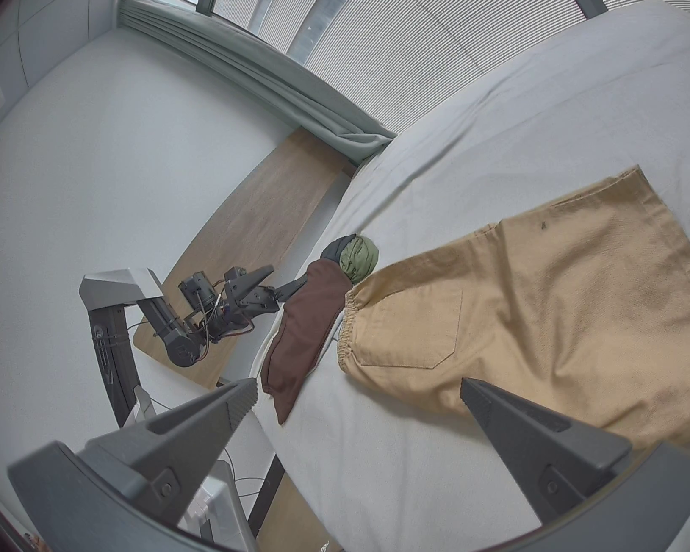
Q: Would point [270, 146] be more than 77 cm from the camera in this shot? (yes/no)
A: Yes.
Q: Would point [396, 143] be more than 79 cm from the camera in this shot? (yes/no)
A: Yes.
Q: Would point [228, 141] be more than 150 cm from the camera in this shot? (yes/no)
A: No.
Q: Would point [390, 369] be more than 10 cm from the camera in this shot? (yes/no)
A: Yes.
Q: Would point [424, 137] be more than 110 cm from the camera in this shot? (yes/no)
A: No.
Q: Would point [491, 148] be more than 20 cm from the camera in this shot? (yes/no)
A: Yes.
